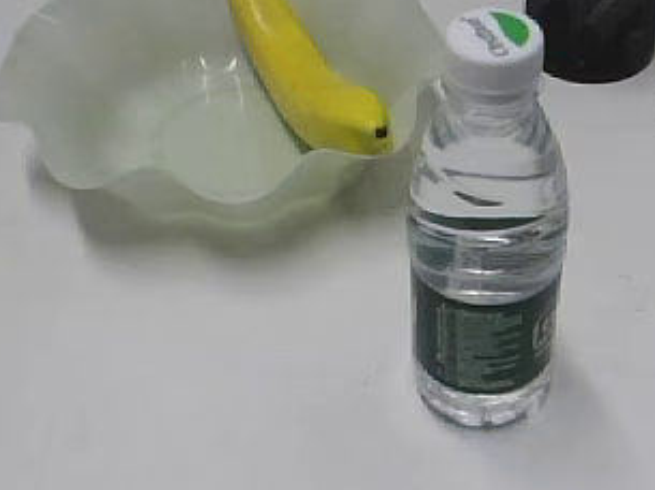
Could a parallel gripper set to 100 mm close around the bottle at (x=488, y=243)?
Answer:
Yes
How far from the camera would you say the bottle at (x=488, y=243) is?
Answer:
Maybe 356 mm.
